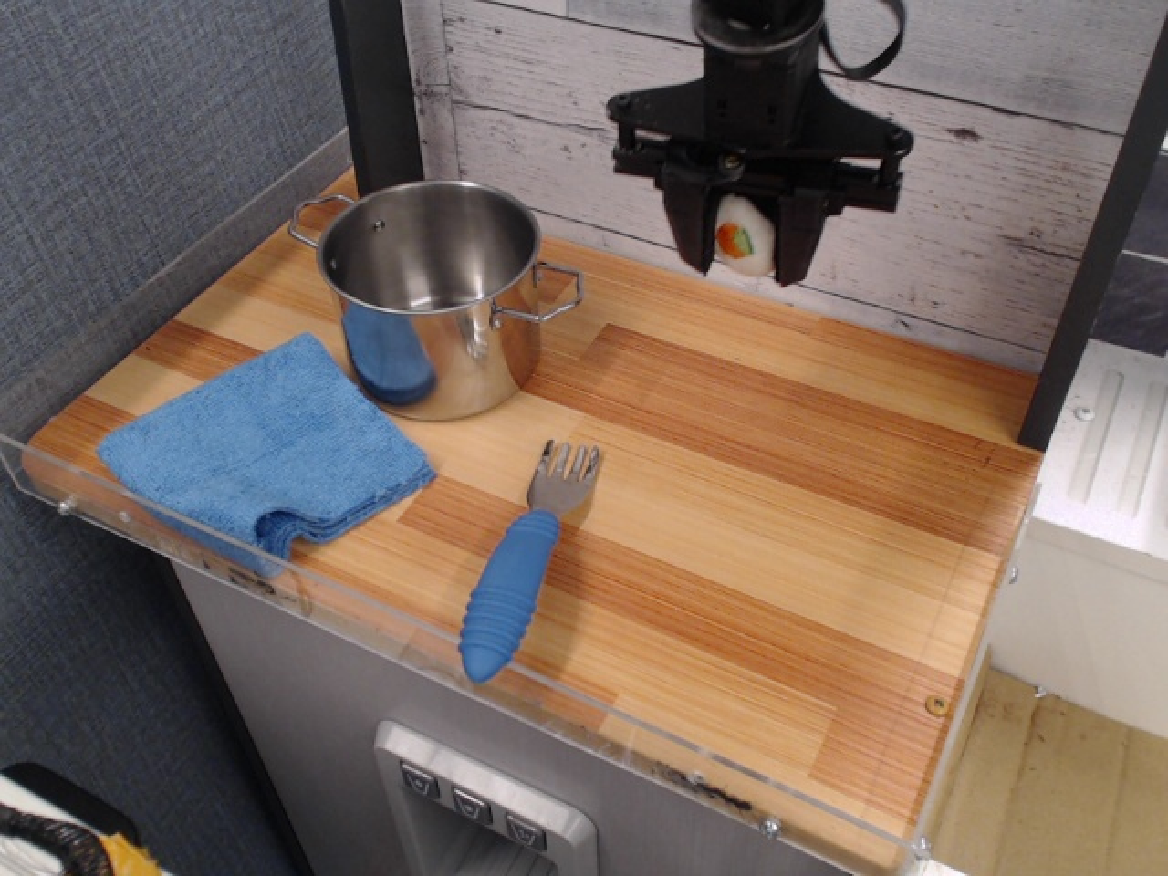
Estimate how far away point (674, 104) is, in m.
0.379
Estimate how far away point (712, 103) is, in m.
0.354
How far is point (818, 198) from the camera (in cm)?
37.1
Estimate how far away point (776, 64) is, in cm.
33.4
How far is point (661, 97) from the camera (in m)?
0.382
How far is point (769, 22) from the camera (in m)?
0.320
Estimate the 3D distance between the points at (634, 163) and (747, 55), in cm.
8.0
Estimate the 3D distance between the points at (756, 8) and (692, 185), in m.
0.075
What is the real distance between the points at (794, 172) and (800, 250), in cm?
2.8
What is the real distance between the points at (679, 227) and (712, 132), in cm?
4.6
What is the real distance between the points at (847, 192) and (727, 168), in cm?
4.2
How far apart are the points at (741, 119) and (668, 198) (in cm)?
4.5
